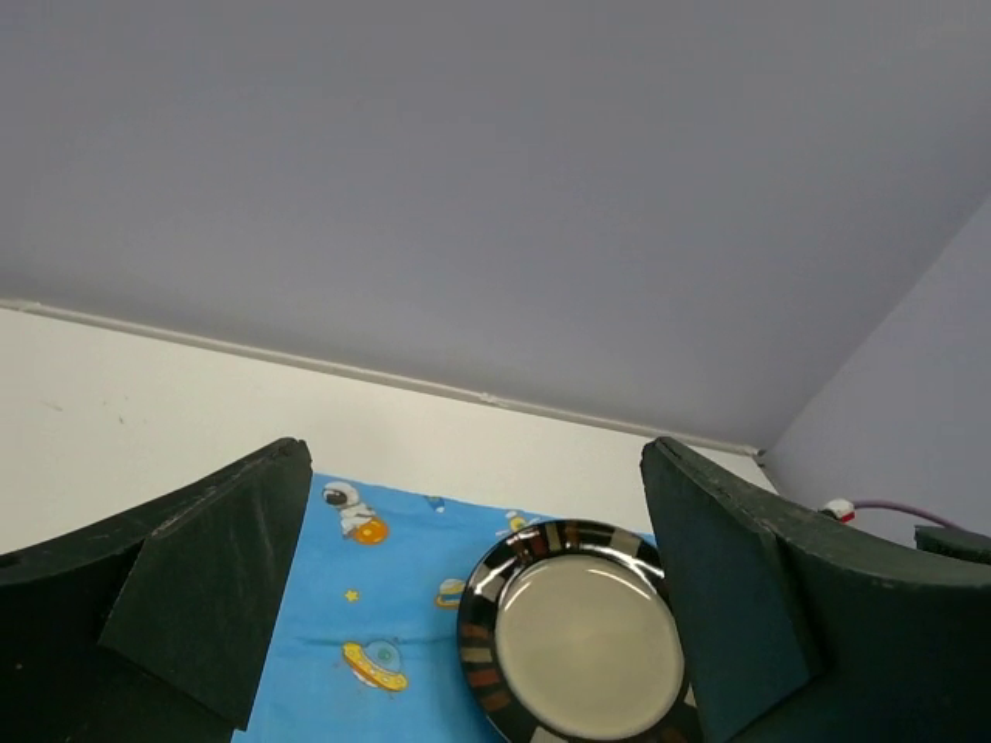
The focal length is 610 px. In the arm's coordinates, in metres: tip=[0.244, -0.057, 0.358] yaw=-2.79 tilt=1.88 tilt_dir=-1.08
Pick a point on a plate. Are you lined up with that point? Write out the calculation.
Plate: pixel (569, 649)
Going straight down, the gripper lands: below the picture
Offset right in the picture ≈ 0.215 m
Offset up in the picture ≈ 0.211 m
Picture right, in the arm's axes = (cos(yaw), sin(yaw)) = (cos(-2.79), sin(-2.79)) = (-0.939, -0.344)
Picture up, in the arm's axes = (-sin(yaw), cos(yaw)) = (0.344, -0.939)
Move = offset right · picture right + offset up · picture up = 0.215 · (-0.939, -0.344) + 0.211 · (0.344, -0.939) = (-0.129, -0.272) m
Goal = tip + move = (0.244, -0.057) + (-0.129, -0.272) = (0.115, -0.329) m
Length of the move = √((-0.129)² + (-0.272)²) = 0.301 m
Lined up (within 0.02 m)? 0.301 ≥ 0.02, so no
